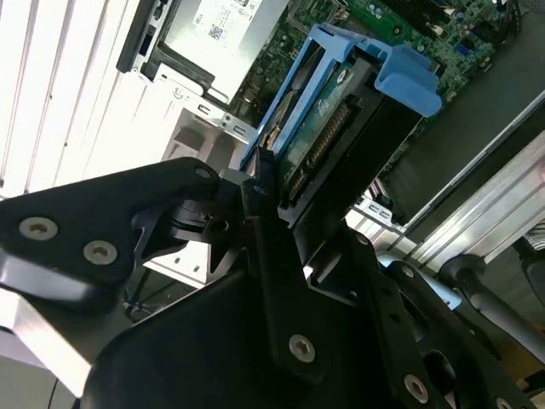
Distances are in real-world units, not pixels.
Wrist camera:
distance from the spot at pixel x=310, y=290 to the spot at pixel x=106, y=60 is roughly 49.1 centimetres
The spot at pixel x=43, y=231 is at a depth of 6.7 centimetres.
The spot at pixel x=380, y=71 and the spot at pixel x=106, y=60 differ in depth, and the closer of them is the spot at pixel x=380, y=71.
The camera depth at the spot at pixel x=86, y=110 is 49.2 centimetres.
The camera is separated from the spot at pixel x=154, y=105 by 48.6 centimetres.
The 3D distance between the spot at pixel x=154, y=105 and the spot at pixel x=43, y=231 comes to 46.0 centimetres.
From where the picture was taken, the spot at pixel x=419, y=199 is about 38.5 centimetres away.
